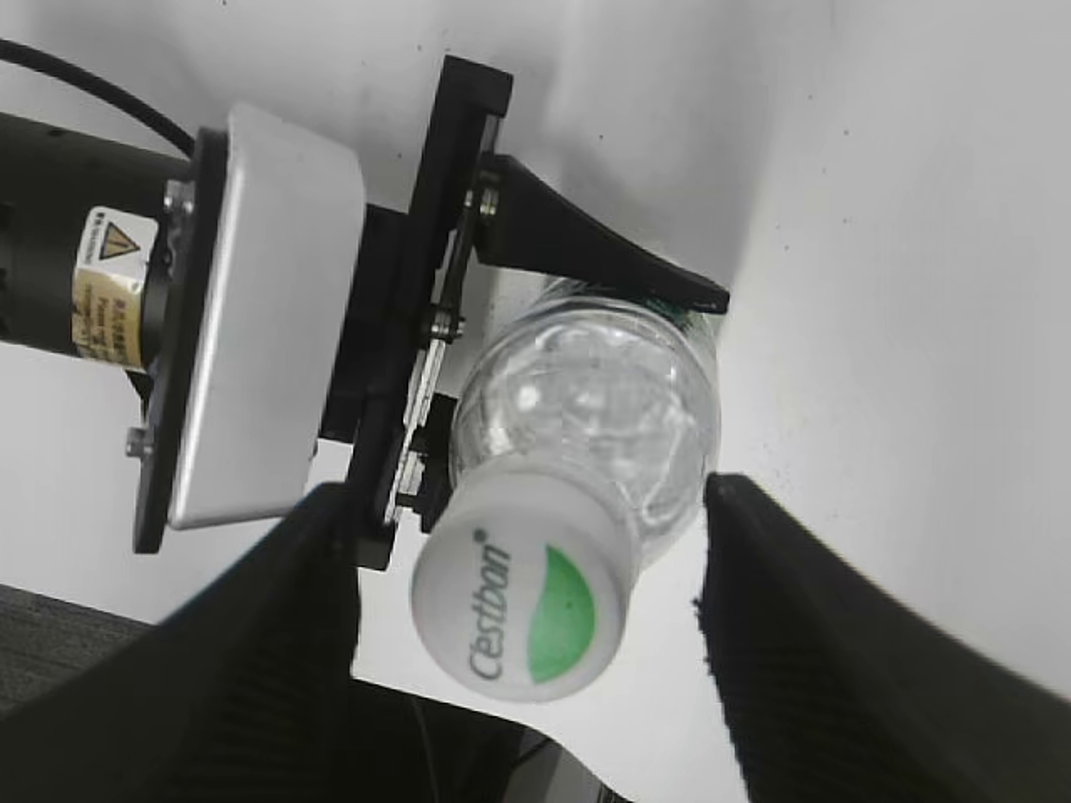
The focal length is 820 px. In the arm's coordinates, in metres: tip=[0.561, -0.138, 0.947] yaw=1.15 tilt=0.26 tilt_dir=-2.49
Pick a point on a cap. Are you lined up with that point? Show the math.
Cap: pixel (521, 599)
Spot straight below the gripper: (531, 543)
Error right in the picture ≈ 0.001 m
Error up in the picture ≈ -0.004 m
Picture right, in the arm's axes = (cos(yaw), sin(yaw)) = (cos(1.15), sin(1.15)) = (0.408, 0.913)
Picture up, in the arm's axes = (-sin(yaw), cos(yaw)) = (-0.913, 0.408)
Move = error right × picture right + error up × picture up = 0.001 × (0.408, 0.913) + (-0.004) × (-0.913, 0.408) = (0.004, -0.001) m
Target = tip + move = (0.561, -0.138) + (0.004, -0.001) = (0.565, -0.139) m
Distance to move = √(0.004² + (-0.001)²) = 0.004 m
Lined up (within 0.02 m)? 0.004 < 0.02, so yes
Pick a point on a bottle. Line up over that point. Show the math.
Bottle: pixel (594, 410)
Spot straight below the gripper: (531, 543)
Error right in the picture ≈ 0.004 m
Error up in the picture ≈ 0.005 m
Picture right, in the arm's axes = (cos(yaw), sin(yaw)) = (cos(1.15), sin(1.15)) = (0.408, 0.913)
Picture up, in the arm's axes = (-sin(yaw), cos(yaw)) = (-0.913, 0.408)
Move = error right × picture right + error up × picture up = 0.004 × (0.408, 0.913) + 0.005 × (-0.913, 0.408) = (-0.003, 0.006) m
Target = tip + move = (0.561, -0.138) + (-0.003, 0.006) = (0.558, -0.132) m
Distance to move = √((-0.003)² + 0.006²) = 0.007 m
Lined up already (within 0.02 m)? 0.007 < 0.02, so yes
